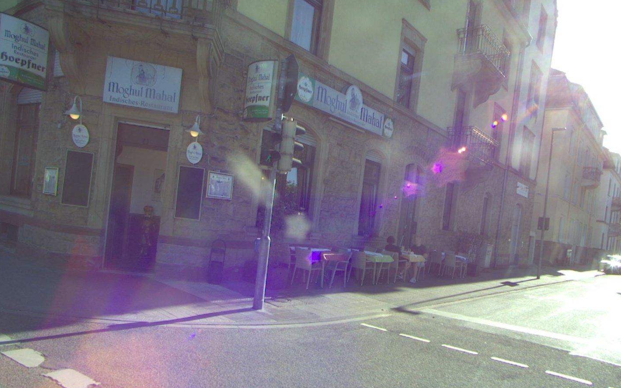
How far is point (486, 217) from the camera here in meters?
20.3

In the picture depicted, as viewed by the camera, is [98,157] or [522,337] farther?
[98,157]

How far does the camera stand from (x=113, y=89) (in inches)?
324

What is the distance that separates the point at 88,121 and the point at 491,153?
17.6 meters

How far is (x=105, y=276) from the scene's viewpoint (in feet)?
26.5

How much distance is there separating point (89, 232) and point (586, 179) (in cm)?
3970

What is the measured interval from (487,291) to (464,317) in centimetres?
503

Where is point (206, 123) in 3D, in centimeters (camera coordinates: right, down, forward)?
(-194, -127, 850)

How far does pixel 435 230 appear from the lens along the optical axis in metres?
15.8

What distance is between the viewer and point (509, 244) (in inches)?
872

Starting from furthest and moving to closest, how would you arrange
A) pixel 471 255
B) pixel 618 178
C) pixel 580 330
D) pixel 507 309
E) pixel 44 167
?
1. pixel 618 178
2. pixel 471 255
3. pixel 507 309
4. pixel 44 167
5. pixel 580 330

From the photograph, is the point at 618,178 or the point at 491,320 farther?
the point at 618,178

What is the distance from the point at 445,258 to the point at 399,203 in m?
2.88

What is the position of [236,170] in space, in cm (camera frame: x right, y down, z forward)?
(-148, -45, 901)

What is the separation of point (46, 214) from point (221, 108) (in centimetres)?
382

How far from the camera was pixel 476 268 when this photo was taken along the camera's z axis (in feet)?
53.0

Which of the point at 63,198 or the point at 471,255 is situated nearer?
the point at 63,198

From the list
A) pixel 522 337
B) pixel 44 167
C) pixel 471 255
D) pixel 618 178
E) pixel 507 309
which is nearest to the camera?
pixel 522 337

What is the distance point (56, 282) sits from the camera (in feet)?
23.9

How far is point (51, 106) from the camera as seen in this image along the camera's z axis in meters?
8.88

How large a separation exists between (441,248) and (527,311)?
6625mm

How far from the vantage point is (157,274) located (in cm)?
829

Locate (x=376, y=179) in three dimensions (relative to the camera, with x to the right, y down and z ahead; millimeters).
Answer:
(2073, -432, 13354)
